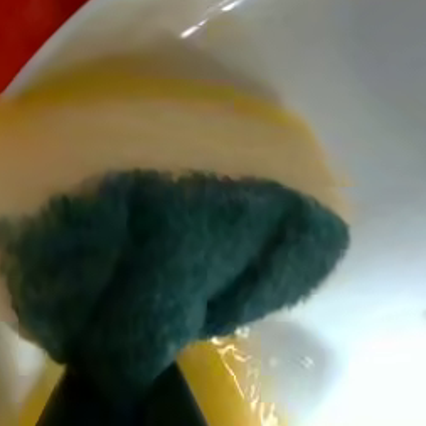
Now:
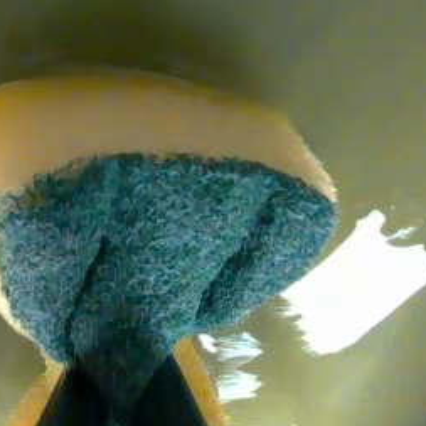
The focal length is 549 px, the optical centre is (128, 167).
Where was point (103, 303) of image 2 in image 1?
moved
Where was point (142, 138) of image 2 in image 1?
moved
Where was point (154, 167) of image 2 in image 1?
moved
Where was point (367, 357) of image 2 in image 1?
out of view
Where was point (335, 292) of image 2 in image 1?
out of view
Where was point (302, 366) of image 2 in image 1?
out of view
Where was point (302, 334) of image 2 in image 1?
out of view
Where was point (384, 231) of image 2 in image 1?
out of view
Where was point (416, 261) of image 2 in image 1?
out of view
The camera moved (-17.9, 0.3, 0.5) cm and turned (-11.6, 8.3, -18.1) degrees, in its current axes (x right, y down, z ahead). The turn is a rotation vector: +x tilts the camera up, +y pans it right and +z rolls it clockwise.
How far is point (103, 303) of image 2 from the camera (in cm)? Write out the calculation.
Match in image 1: it moved, so can't triangulate
Depth by eye ~ 7.2 cm
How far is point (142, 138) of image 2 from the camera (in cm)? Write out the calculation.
Match in image 1: it moved, so can't triangulate
Depth by eye ~ 7.0 cm
